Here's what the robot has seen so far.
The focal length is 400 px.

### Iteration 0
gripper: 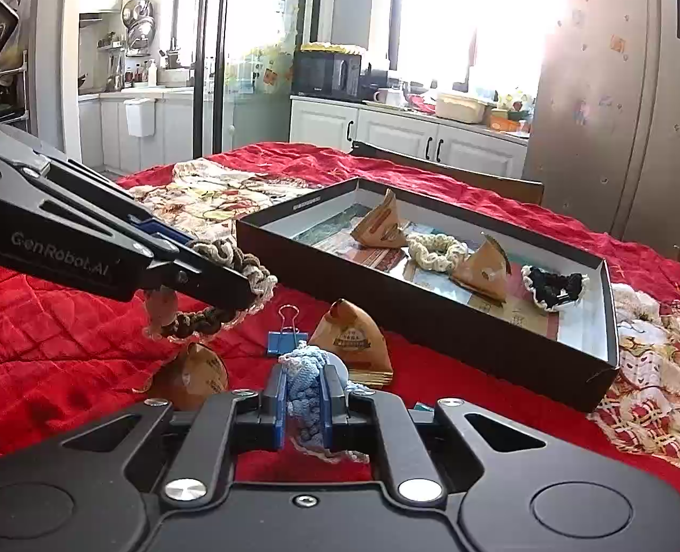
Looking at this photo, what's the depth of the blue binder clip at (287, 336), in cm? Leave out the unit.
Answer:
25.4

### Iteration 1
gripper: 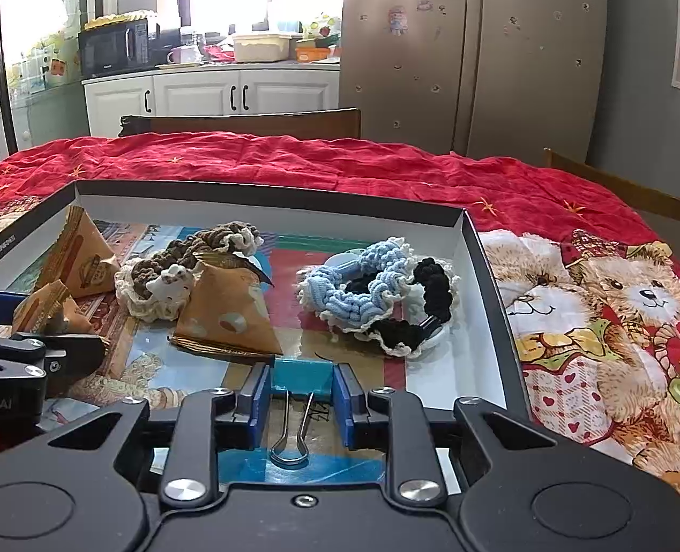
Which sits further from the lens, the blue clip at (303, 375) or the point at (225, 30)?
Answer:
point at (225, 30)
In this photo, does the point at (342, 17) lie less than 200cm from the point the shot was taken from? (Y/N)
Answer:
Y
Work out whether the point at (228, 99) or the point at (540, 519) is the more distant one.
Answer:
point at (228, 99)
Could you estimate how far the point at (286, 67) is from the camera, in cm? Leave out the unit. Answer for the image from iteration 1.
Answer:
151.1
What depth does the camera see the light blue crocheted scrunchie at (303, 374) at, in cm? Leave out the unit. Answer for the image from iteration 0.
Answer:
12.4
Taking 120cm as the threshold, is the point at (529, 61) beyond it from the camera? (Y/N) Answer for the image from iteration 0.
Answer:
Y
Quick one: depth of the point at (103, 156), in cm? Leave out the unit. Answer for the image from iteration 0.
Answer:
320.4
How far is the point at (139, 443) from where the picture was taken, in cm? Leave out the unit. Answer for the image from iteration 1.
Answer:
7.2
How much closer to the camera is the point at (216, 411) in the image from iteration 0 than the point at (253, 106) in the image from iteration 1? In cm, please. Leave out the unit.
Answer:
152.6
